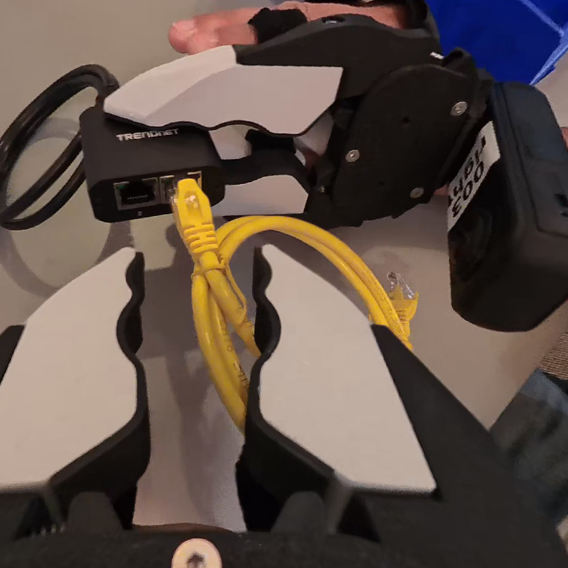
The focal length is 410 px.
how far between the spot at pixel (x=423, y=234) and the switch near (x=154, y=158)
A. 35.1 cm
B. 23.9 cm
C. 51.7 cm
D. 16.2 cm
B
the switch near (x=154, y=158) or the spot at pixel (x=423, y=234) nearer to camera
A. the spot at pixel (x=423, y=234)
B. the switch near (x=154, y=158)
B
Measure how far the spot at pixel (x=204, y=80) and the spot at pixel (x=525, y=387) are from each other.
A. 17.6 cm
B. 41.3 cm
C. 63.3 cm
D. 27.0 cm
B
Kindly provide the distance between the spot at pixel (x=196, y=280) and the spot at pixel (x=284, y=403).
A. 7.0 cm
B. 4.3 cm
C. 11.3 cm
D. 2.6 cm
A
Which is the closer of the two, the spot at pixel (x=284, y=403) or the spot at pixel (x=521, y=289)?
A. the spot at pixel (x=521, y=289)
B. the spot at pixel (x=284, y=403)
B
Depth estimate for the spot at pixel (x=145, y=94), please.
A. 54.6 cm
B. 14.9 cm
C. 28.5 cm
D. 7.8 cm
B
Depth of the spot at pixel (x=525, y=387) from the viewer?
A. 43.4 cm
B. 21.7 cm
A
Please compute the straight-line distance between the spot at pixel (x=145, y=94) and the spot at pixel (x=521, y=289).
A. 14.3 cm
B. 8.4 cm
A
